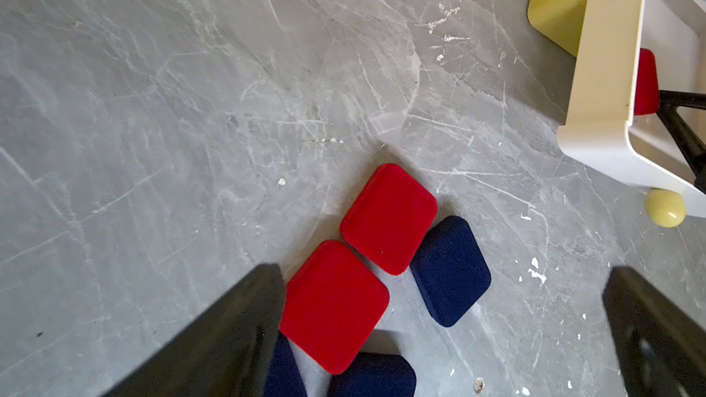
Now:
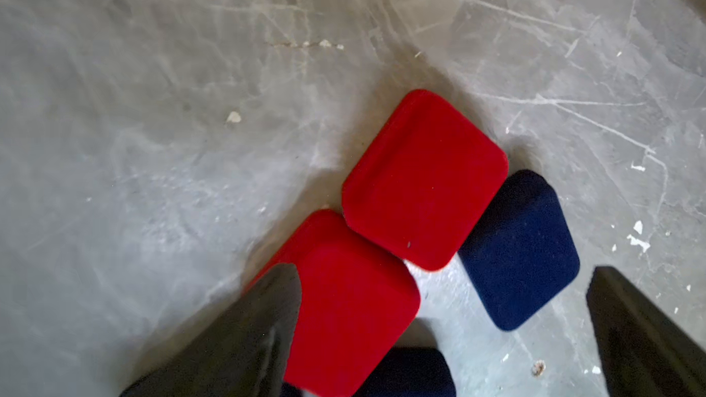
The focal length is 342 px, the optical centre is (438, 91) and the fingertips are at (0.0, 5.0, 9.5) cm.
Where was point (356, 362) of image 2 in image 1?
[348, 342]
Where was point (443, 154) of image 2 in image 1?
[399, 196]
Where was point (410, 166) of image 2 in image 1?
[381, 203]
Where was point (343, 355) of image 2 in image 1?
[340, 335]
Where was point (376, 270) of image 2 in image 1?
[360, 275]
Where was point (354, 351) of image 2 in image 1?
[347, 332]
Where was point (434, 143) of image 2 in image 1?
[394, 190]
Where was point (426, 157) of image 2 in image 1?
[390, 198]
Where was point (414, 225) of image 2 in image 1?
[384, 239]
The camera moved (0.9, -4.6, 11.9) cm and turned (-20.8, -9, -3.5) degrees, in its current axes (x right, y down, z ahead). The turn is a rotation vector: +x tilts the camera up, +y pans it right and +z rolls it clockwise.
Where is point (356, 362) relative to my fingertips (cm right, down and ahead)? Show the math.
In image 1: (348, 342)
Lens distortion: small
Corrected for the turn = (348, 342) rotated by (20.8, 9, 3.5) degrees = (405, 179)
Disparity in y = 179 − 362 = -183 px
Pixels from centre = 179 − 91 = 88 px
Depth = (focal length × move down − pixels from centre × move ahead) / disparity = (342 × (-4.6) − 88 × 11.9) / (-183) = (-1573.2 − 1047.2) / (-183) = -2620.4 / (-183) = 14.3 cm
Right of the camera ≈ -3.4 cm
Down from the camera ≈ 10.6 cm
From the fingertips = (right, down, depth) − fingertips = (-3.4, 10.6, 14.3) − (0.0, 5.0, 9.5) = (-3.4, 5.6, 4.8) cm
Would closing now pinch that exact spot? no
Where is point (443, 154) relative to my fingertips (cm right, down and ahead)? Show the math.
In image 1: (399, 196)
Lens distortion: small, but non-square pixels can throw off triangulation
Depth by eye ≈ 13.9 cm
Right of the camera ≈ 0.2 cm
Down from the camera ≈ 2.4 cm
From the fingertips = (right, down, depth) − fingertips = (0.2, 2.4, 13.9) − (0.0, 5.0, 9.5) = (0.2, -2.6, 4.4) cm
Would closing now pinch that exact spot? no
